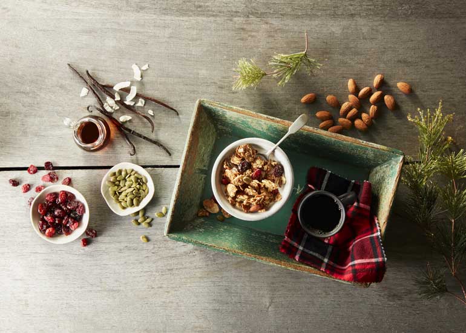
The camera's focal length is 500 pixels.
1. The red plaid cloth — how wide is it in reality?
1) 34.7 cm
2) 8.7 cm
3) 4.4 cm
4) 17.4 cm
4
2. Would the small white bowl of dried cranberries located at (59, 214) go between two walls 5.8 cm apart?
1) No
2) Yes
1
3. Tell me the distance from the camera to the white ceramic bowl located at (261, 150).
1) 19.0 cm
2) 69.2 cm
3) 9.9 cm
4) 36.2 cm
2
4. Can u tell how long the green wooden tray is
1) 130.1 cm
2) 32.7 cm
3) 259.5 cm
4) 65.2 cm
2
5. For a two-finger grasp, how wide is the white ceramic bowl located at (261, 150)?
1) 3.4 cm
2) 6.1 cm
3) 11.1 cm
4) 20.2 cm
3
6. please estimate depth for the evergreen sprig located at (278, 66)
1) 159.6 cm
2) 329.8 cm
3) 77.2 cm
3
